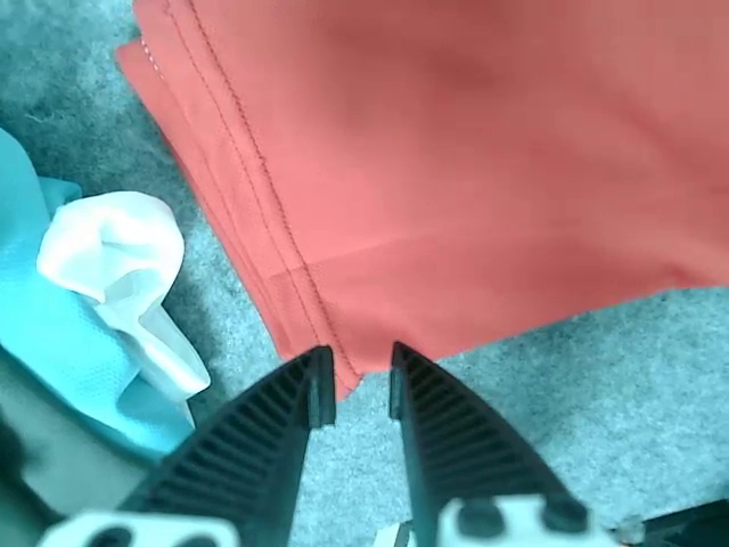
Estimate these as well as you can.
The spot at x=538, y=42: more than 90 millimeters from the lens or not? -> yes
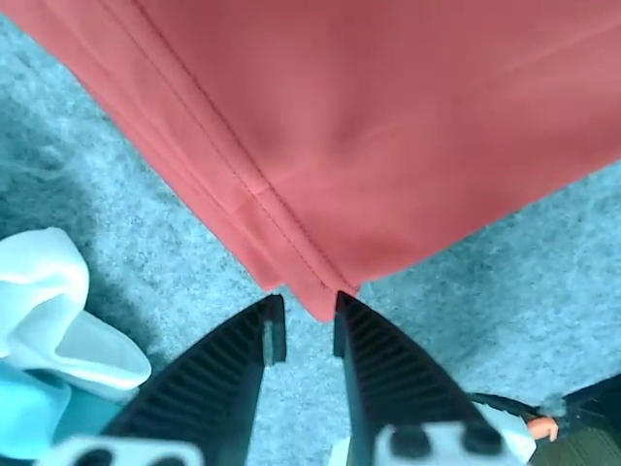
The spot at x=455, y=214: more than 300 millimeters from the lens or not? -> no
